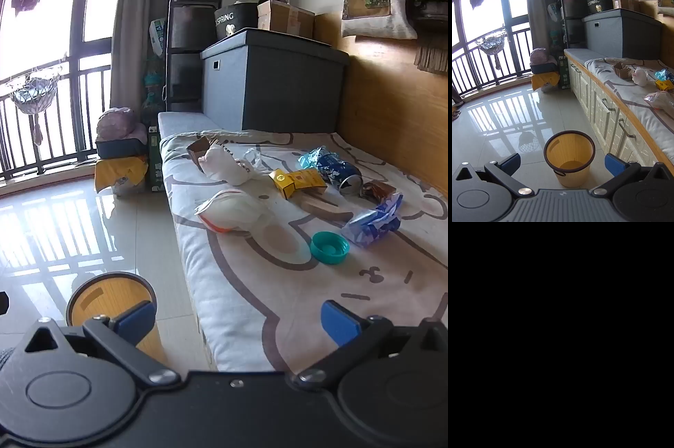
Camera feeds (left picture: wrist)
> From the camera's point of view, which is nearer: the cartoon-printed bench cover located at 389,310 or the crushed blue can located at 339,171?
The cartoon-printed bench cover.
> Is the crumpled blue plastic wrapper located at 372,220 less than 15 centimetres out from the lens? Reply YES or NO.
NO.
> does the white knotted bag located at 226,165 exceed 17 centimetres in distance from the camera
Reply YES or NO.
YES.
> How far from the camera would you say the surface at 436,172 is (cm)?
About 46.5 centimetres.
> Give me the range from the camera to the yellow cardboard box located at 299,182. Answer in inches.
About 16.7 inches.
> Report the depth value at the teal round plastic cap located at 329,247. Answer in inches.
About 11.9 inches.
